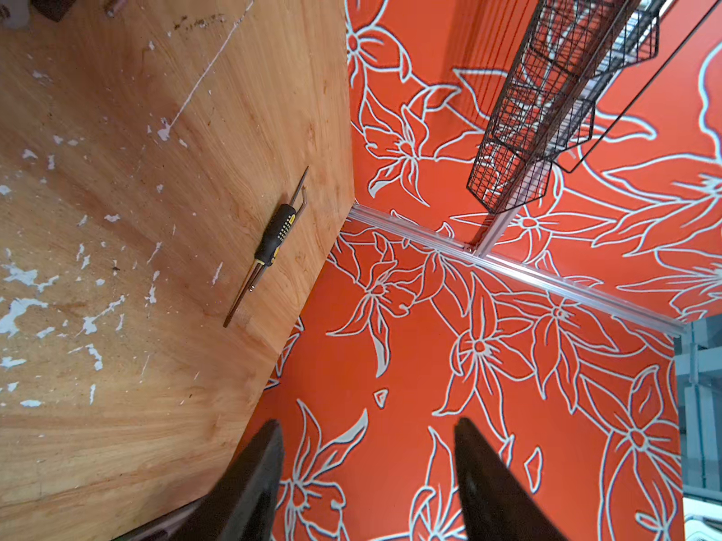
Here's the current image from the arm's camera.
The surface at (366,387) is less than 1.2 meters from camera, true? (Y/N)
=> Y
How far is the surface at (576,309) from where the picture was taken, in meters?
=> 0.828 meters
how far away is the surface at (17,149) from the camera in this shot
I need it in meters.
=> 0.174 meters
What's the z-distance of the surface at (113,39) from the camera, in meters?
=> 0.197 meters
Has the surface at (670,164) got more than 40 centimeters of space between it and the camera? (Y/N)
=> Y
